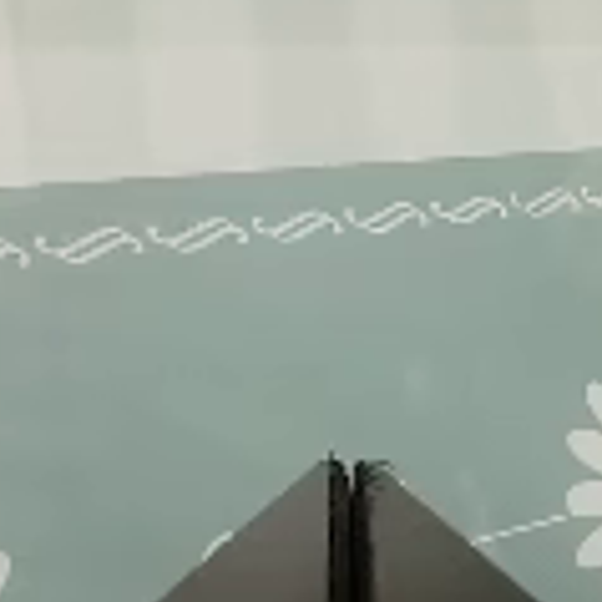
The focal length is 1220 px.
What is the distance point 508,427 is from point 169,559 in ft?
0.428

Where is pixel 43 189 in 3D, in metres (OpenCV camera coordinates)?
(-0.073, -0.032, 0.350)

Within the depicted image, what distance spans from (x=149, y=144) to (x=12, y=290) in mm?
61

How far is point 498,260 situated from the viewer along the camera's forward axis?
1.390ft

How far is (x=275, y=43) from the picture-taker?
390 mm

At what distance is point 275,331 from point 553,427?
0.115 m

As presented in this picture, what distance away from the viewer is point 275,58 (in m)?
0.389

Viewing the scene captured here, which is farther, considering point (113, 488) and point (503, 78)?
point (503, 78)

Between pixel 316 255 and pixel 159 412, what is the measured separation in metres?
0.073

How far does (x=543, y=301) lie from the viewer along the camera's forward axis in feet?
1.416

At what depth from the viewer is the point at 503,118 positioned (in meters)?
0.431

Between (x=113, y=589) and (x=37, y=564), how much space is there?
2.3 cm

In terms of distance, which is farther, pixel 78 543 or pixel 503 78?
pixel 503 78

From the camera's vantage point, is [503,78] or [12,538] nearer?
[12,538]

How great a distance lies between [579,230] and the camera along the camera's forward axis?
0.442 m

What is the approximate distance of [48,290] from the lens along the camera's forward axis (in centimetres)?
34.8

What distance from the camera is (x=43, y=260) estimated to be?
0.348 meters

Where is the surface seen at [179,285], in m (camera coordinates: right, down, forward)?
(-0.036, -0.005, 0.366)

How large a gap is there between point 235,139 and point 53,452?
0.364 feet

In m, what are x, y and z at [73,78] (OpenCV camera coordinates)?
(-0.066, -0.065, 0.357)

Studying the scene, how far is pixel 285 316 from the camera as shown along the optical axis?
1.254 feet
